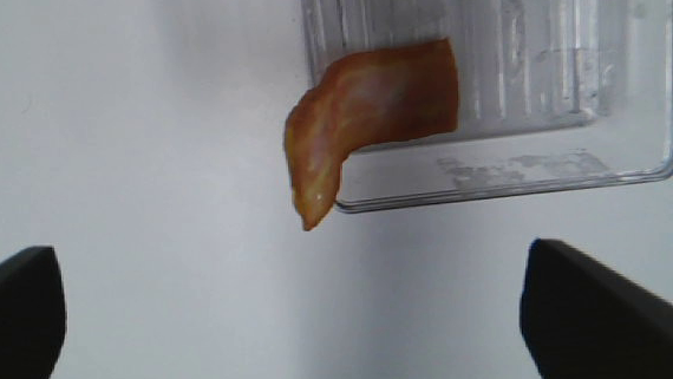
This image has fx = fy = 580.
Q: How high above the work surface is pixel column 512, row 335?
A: Roughly 0.000 metres.
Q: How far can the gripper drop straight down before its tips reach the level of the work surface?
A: Roughly 0.151 metres.
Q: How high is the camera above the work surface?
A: Roughly 0.260 metres.
